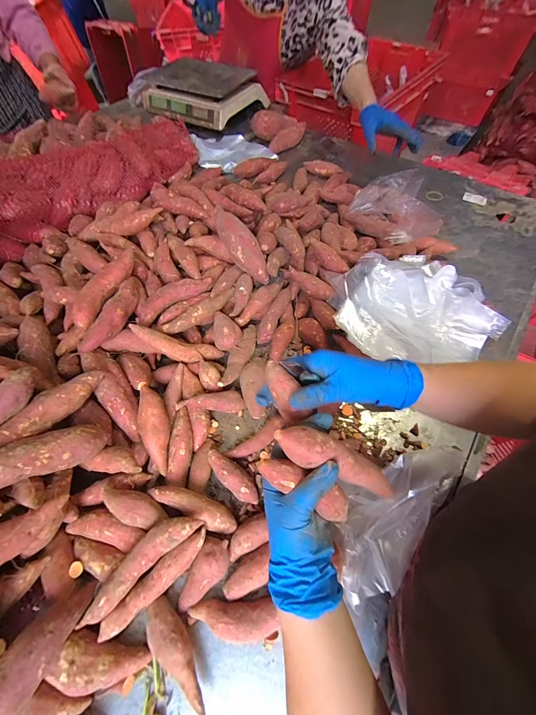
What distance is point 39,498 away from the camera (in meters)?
0.357

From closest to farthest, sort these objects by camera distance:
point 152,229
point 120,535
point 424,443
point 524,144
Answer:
point 120,535 < point 424,443 < point 152,229 < point 524,144

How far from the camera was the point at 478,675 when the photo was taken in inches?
6.32

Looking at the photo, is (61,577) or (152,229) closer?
(61,577)

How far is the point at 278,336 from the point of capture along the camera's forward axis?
57.2 centimetres

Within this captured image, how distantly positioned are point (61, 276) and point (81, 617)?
55.8 cm

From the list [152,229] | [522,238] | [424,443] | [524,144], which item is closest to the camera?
[424,443]

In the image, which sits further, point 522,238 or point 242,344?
point 522,238

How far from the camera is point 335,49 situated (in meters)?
0.755

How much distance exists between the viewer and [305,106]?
105.8 centimetres

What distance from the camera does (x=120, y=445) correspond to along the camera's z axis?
45.2 centimetres

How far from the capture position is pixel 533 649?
0.487ft

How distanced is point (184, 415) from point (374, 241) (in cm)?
57.7

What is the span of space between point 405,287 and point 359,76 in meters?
0.626

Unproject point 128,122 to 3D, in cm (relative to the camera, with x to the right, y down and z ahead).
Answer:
(-49.4, -83.3, 102.3)

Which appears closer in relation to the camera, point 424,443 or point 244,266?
point 424,443

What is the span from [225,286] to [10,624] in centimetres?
58.7

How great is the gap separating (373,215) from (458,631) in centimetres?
74.8

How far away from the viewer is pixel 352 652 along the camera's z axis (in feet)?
0.784

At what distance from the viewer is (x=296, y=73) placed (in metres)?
0.970

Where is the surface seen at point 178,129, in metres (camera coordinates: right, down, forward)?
(-0.257, -0.652, 0.825)

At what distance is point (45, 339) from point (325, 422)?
1.616ft

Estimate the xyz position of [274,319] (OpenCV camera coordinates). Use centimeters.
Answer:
(1.4, -7.7, 57.9)
